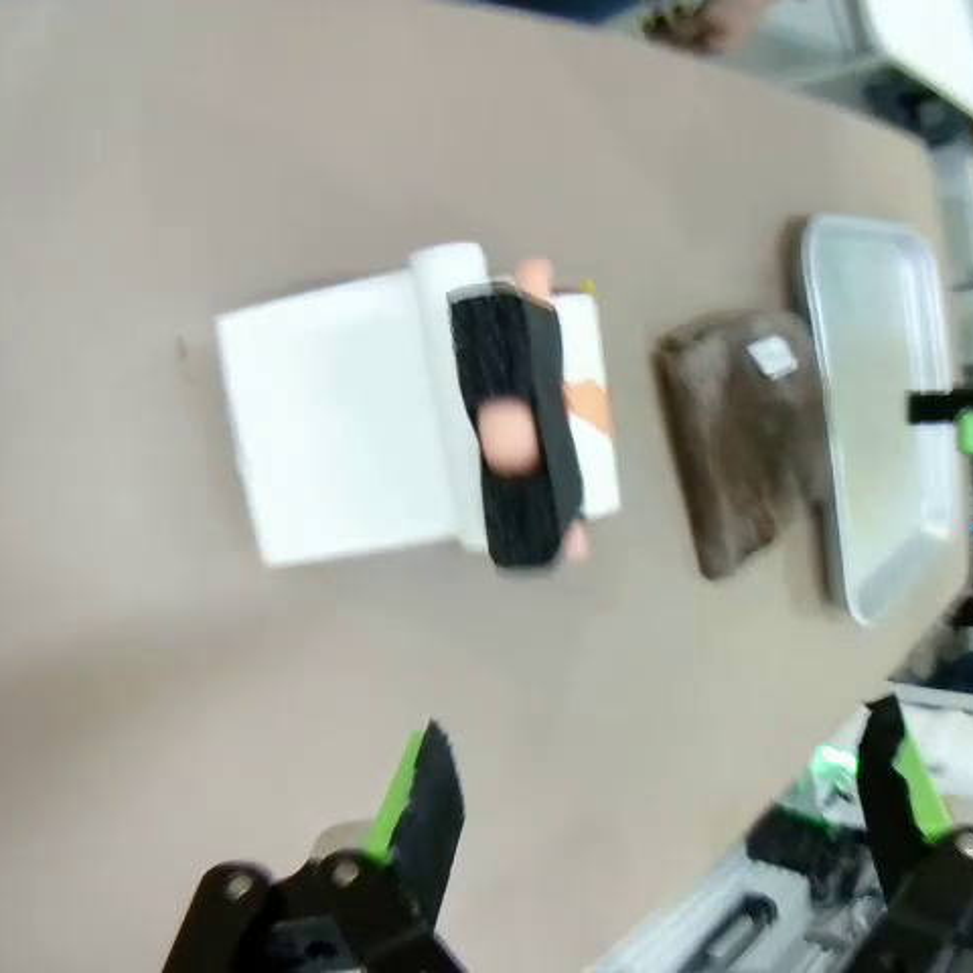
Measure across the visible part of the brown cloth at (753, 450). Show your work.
Physical size ≈ 16.0 cm
Edges: (725, 316), (773, 540)
Size in pixels = sqrt((773 - 725)^2 + (540 - 316)^2) = 229 px
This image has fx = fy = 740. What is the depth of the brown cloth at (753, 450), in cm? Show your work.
Distance = focal length * physical size / size in pixels = 740 * 16.0 / 229 = 51.7 cm
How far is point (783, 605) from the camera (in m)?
0.567
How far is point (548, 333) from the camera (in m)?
0.207
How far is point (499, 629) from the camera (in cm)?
37.1
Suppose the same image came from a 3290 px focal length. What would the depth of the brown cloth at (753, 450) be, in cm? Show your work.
Distance = focal length * physical size / size in pixels = 3290 * 16.0 / 229 = 229.9 cm
